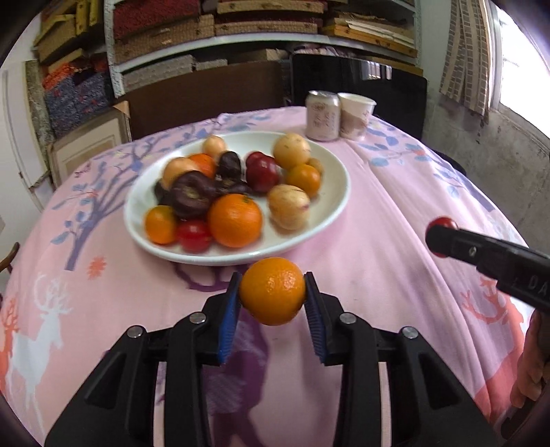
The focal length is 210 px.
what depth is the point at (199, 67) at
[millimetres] 821
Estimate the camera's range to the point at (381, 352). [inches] 2.5
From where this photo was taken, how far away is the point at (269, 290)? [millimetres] 98
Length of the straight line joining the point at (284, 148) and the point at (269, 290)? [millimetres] 166
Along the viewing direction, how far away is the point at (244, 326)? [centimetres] 14.1
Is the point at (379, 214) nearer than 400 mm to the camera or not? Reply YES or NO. YES
